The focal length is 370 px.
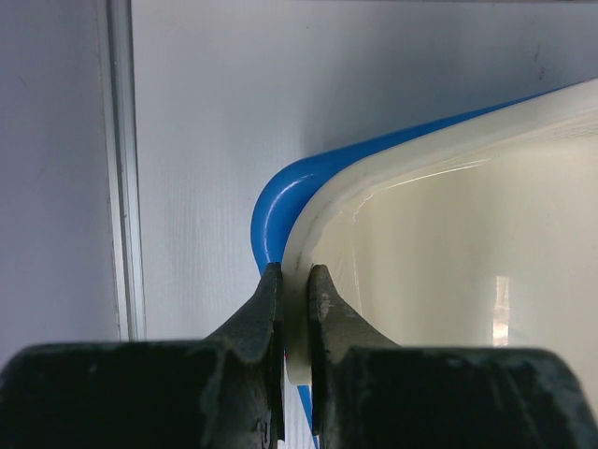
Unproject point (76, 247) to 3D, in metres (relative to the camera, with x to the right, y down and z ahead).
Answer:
(-0.214, 0.022, 0.339)

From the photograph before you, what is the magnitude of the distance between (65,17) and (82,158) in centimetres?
12.0

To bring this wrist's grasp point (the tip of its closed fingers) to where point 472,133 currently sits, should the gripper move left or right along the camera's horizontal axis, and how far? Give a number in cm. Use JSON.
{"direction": "right", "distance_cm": 6.0}

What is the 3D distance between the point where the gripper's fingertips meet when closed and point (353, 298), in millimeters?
178

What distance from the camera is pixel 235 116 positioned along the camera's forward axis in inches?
12.09

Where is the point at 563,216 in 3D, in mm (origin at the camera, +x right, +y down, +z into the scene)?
(206, -6, 286)

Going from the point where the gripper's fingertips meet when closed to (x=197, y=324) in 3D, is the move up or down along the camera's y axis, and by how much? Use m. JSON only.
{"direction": "down", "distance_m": 0.078}

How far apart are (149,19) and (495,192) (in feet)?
1.033

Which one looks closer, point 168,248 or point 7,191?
point 7,191

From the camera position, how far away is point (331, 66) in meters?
0.291

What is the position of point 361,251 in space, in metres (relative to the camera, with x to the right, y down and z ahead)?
(0.048, 0.023, 0.310)

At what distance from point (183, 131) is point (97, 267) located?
0.172m

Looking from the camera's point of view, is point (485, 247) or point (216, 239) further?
point (216, 239)

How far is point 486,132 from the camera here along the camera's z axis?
0.123 m

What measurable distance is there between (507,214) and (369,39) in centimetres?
17.7

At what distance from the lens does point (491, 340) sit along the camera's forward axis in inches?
12.19

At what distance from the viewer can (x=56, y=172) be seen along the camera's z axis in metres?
0.311

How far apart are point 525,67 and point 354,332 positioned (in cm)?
29.1

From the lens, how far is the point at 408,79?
288 millimetres

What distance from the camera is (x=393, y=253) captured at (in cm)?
30.8

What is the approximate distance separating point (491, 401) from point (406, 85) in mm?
294

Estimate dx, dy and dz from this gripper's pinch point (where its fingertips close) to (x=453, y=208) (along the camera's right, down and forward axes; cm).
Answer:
(12.3, -3.2, 14.5)

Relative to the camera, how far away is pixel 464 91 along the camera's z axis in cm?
28.5

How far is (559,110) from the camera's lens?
11.4 cm
